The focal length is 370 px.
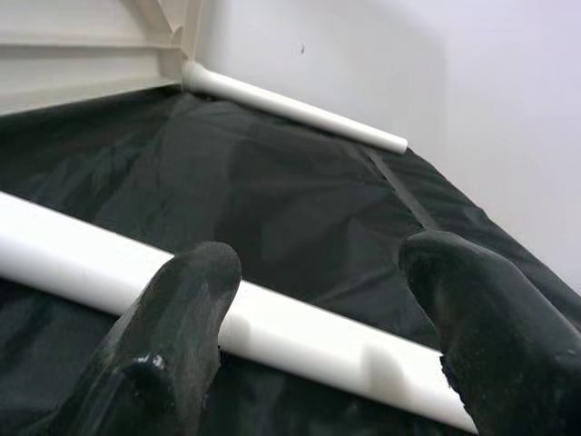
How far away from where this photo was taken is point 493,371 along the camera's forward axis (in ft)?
0.212

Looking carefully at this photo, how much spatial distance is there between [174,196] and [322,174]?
179 mm

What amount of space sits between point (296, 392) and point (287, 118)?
503 mm

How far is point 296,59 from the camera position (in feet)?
2.277

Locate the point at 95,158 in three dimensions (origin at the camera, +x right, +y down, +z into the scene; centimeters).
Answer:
(-15.1, -4.0, 28.5)

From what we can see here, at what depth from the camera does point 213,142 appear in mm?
390

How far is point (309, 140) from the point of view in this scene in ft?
1.687

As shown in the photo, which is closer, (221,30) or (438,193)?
(438,193)

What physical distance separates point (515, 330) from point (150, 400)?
0.200 ft

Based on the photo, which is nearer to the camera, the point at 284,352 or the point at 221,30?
the point at 284,352

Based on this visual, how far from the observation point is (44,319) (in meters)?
0.141

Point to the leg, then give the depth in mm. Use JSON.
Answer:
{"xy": [290, 332], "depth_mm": 142}

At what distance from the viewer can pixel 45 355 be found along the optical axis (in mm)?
132

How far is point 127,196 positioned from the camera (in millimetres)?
245

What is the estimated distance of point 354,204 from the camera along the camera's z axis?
0.338m

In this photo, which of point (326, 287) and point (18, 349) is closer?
point (18, 349)

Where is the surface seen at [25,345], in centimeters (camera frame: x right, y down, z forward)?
(-9.6, 5.0, 13.3)

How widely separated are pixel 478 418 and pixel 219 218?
0.200 metres
